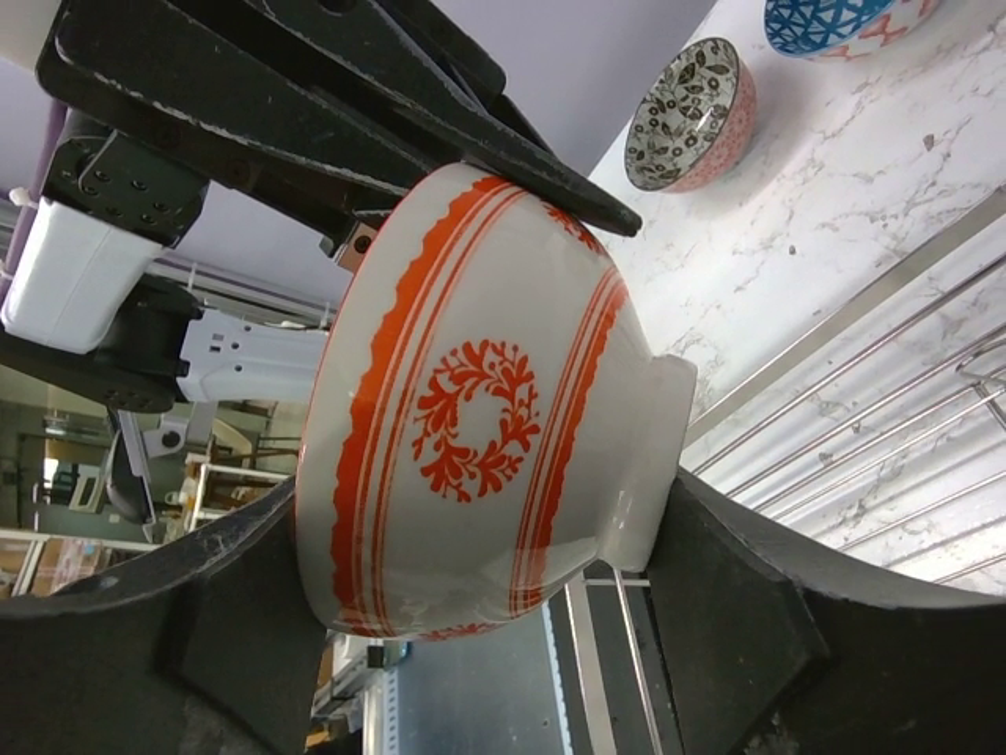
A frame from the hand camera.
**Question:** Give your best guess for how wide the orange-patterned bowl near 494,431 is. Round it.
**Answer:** 7 cm

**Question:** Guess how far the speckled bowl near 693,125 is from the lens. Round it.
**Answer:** 51 cm

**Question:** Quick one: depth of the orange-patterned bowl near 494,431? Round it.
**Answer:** 10 cm

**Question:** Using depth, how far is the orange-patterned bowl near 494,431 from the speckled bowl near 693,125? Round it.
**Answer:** 49 cm

